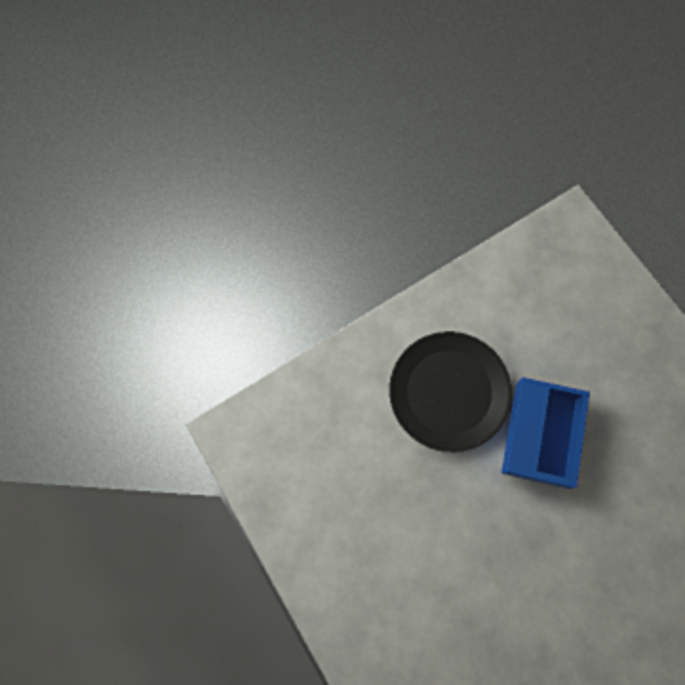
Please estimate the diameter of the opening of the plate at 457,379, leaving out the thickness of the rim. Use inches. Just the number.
6.5
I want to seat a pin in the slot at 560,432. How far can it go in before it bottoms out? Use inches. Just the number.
1.4
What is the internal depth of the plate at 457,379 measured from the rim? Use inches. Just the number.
0.4
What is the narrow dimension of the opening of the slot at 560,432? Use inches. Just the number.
1.8
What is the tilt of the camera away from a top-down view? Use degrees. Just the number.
16
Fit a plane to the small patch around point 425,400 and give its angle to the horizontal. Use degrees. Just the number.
0
